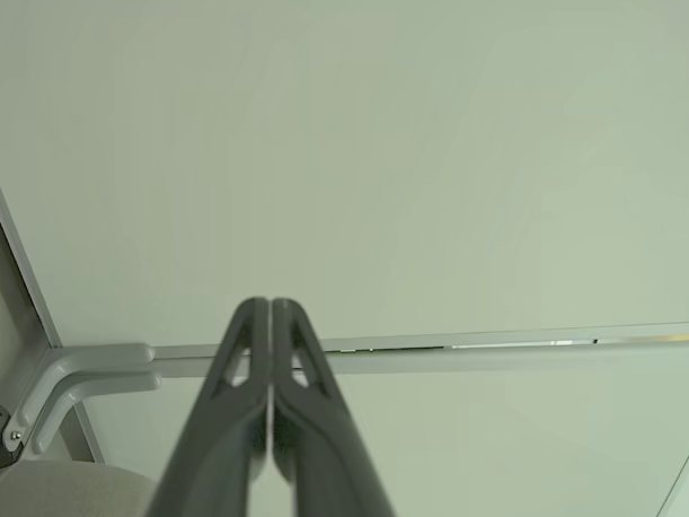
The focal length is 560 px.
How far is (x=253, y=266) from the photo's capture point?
2.732ft

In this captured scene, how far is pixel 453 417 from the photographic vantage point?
40.97 inches

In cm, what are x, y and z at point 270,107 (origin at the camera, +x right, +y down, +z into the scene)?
(-9.4, -19.0, 70.3)

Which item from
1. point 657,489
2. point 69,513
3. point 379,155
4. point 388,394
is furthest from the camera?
point 657,489

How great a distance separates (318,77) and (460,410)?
648 millimetres

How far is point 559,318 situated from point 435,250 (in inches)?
9.78

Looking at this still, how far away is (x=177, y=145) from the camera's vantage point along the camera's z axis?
28.21 inches

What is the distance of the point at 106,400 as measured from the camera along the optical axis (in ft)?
3.141

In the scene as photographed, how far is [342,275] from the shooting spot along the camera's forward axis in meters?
0.856

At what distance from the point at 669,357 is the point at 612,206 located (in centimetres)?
33.7

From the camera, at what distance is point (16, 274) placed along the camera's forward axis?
87.6 centimetres

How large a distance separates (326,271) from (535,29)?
406mm

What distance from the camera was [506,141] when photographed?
0.757 meters

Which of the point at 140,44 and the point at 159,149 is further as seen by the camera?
the point at 159,149

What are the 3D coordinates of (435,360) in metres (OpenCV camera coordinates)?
(0.152, 0.173, 0.965)

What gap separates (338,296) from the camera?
0.875 m

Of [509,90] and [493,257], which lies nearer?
[509,90]

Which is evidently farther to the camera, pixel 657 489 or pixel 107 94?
pixel 657 489

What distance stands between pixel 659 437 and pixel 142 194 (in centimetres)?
102.8

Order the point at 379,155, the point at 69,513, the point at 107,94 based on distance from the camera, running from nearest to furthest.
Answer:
1. the point at 69,513
2. the point at 107,94
3. the point at 379,155

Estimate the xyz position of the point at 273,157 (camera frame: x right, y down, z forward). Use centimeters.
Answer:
(-9.5, -13.5, 74.1)

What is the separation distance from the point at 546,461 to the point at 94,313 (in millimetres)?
892

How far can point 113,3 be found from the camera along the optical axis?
2.024ft
